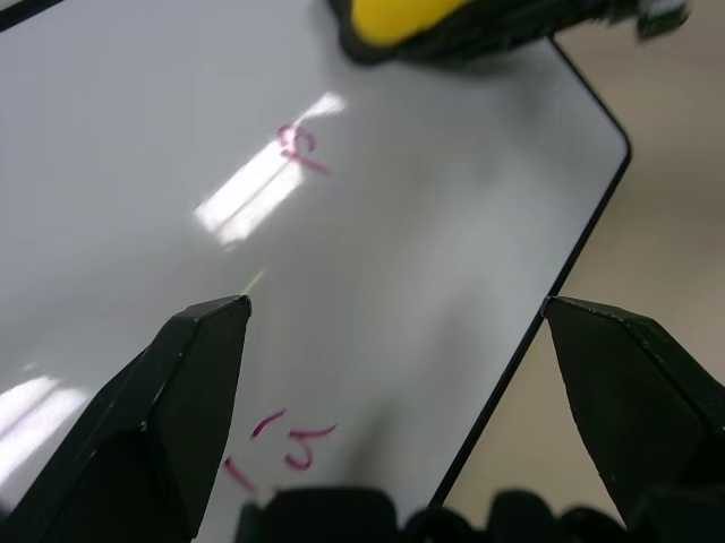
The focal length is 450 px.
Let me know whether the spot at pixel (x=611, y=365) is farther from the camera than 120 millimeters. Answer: no
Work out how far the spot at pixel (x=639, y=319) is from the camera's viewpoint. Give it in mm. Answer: 78 millimeters
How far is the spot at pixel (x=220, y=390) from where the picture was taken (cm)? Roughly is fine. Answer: 8 centimeters
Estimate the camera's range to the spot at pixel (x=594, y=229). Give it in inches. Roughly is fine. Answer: 8 inches
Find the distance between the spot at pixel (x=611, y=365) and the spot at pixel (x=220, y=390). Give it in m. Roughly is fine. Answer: 0.07 meters
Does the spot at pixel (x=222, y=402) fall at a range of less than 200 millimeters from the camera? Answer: yes
